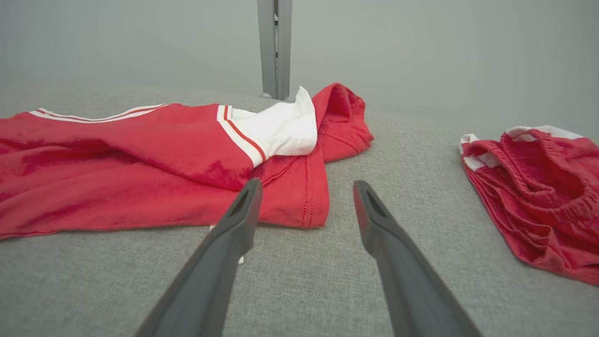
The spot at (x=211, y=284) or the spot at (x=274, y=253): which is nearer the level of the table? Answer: The spot at (x=274, y=253)
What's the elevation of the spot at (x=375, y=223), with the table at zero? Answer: ~3.4 inches
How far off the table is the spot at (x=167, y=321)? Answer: ~3.6 inches
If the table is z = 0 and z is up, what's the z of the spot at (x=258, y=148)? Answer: ~1.2 inches
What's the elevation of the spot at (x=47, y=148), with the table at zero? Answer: ~0.9 inches
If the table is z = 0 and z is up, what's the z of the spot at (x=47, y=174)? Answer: ~0.6 inches
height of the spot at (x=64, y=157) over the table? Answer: ~0.6 inches
